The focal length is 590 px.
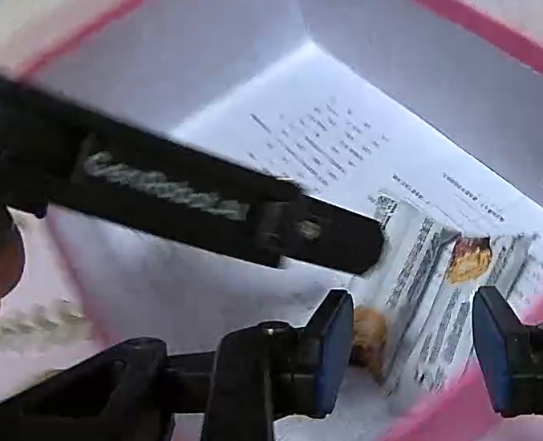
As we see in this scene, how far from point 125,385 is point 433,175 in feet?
0.933

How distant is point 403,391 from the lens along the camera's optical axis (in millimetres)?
265

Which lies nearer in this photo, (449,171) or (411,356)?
(411,356)

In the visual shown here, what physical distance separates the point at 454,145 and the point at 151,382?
297 millimetres

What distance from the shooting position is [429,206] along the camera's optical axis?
328mm

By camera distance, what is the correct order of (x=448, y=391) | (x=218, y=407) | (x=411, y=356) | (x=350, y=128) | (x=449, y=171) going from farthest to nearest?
(x=350, y=128), (x=449, y=171), (x=411, y=356), (x=448, y=391), (x=218, y=407)

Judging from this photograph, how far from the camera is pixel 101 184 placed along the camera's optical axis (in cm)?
12.3

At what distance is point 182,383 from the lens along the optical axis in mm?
95

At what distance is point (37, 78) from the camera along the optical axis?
0.340 m

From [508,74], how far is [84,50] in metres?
0.247

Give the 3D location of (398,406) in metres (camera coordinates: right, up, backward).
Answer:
(0.056, -0.087, -0.266)

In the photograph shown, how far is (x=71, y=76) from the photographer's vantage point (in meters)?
0.352

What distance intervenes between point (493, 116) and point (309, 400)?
237 millimetres

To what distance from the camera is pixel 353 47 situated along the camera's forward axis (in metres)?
0.384

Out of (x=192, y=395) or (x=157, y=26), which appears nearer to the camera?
(x=192, y=395)

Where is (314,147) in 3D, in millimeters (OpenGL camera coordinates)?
(27, 46, -378)

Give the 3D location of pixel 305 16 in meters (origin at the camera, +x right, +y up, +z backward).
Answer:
(0.021, 0.145, -0.413)

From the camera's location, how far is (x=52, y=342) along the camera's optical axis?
359 mm

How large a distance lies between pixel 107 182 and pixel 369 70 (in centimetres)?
29.4

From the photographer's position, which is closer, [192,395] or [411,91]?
[192,395]

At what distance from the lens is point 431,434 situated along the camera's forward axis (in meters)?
0.186

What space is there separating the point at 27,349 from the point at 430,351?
25.3 centimetres

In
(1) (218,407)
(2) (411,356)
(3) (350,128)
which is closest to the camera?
(1) (218,407)
